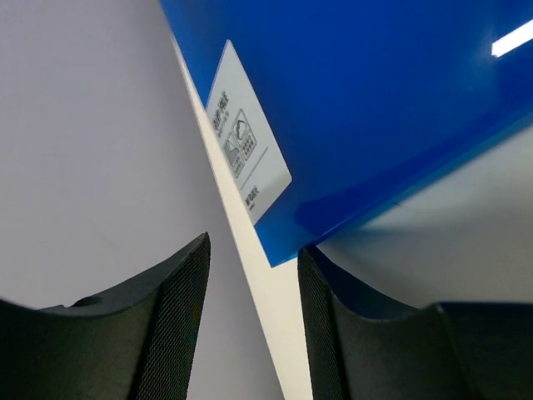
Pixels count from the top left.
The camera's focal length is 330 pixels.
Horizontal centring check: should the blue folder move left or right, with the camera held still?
Left
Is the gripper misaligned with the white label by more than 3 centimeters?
No
